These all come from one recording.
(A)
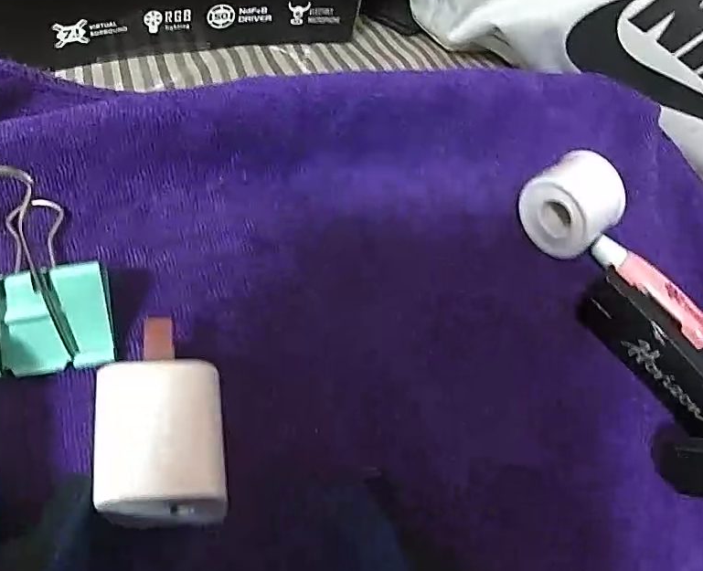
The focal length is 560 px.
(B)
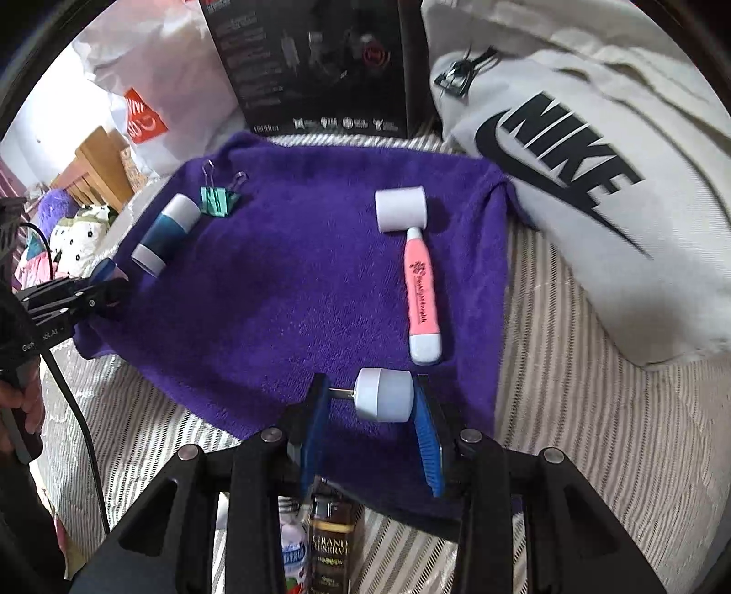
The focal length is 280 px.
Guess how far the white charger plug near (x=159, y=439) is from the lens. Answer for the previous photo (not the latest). Estimated at 3.9 in.
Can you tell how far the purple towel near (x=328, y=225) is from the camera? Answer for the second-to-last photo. I'd say 6.8 in.
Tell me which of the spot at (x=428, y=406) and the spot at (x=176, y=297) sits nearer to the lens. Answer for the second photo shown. The closer one is the spot at (x=428, y=406).
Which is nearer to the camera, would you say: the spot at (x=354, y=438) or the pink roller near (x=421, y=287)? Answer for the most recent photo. Pretty sure it's the spot at (x=354, y=438).
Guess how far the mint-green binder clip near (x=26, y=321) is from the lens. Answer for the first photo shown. 4.6 in from the camera.
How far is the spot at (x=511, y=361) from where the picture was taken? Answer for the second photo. The camera is 5.8 in from the spot at (x=511, y=361).
